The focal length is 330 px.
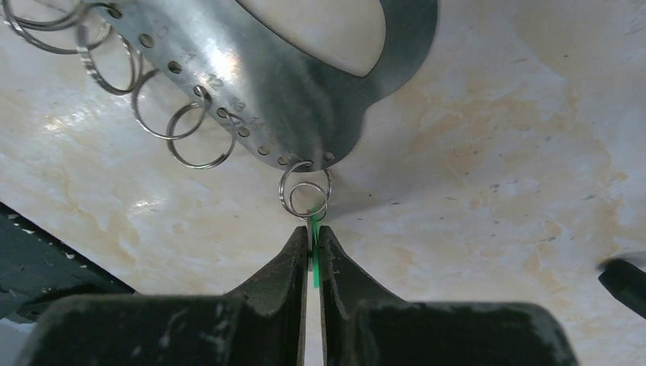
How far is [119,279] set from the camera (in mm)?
209

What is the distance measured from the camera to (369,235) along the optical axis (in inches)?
6.47

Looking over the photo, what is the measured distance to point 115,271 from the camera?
0.662ft

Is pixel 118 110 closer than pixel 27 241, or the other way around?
pixel 118 110

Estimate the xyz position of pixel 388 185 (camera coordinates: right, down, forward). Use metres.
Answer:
(0.028, 0.000, 0.139)

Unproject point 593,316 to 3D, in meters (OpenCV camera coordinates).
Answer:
(0.181, 0.087, 0.218)

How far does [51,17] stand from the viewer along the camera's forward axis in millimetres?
96

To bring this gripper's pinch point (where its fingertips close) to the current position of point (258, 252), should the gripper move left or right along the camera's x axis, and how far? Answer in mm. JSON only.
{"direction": "left", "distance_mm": 31}

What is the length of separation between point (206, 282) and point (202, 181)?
0.302 feet

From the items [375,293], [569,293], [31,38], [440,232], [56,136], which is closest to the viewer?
[375,293]

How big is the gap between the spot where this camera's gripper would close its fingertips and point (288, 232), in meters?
0.02

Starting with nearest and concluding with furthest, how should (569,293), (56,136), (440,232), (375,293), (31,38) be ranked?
(375,293), (31,38), (56,136), (440,232), (569,293)

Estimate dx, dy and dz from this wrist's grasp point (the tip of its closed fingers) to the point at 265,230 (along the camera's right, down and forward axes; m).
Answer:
(-0.025, 0.002, 0.016)

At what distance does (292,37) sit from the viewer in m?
0.10

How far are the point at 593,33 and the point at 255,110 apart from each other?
104mm

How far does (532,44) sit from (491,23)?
0.049ft

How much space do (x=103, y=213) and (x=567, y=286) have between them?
0.26 metres

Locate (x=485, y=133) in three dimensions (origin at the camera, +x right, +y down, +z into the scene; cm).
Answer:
(5.8, -1.8, 11.8)

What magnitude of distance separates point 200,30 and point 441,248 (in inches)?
5.66

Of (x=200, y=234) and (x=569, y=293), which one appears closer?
(x=200, y=234)

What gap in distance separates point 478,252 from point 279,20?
0.14m

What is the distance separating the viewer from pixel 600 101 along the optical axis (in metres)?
0.11

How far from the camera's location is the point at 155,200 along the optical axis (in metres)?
0.15

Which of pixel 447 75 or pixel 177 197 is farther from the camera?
pixel 177 197

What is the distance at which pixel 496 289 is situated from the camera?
0.20m

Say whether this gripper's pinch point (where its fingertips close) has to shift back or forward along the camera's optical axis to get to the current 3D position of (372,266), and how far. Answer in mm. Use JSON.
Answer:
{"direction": "forward", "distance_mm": 35}

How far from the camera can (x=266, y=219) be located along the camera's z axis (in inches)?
6.23
